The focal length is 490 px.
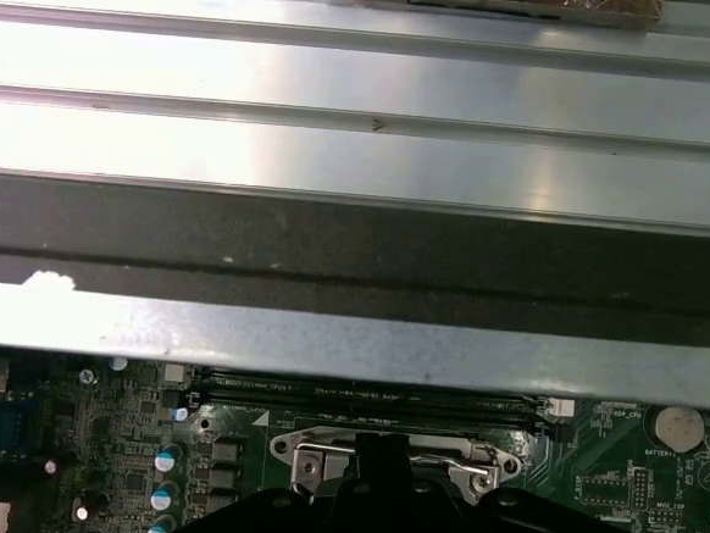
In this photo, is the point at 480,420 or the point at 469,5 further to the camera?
the point at 469,5

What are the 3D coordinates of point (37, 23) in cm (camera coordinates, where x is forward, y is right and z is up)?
(22.7, -15.2, 11.6)

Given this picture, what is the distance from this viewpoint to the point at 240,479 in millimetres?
195

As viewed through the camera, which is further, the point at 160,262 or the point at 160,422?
the point at 160,422

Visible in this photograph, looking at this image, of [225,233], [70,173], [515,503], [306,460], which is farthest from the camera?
[70,173]

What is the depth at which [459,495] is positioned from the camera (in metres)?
0.111

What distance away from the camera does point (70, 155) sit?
0.226m

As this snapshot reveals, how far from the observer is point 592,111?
0.233 meters

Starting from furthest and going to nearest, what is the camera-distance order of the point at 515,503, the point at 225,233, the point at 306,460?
the point at 306,460, the point at 515,503, the point at 225,233

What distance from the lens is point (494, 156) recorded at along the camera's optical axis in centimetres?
23.2

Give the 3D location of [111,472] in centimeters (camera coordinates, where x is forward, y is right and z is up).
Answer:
(19.5, -9.9, -8.4)

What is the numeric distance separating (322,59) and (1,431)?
210mm

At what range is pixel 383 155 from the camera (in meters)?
0.232

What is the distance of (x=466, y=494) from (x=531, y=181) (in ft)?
0.470

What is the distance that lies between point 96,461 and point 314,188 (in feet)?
0.490

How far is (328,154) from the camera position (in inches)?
9.09

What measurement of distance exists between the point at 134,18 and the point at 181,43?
25 millimetres

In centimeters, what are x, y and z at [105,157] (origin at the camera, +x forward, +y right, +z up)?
(22.6, -11.8, 5.1)

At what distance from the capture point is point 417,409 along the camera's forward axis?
0.197 metres

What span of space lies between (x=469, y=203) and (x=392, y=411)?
4.06 inches

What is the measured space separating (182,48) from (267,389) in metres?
0.165

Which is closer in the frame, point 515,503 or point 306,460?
point 515,503

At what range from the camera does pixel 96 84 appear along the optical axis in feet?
0.744
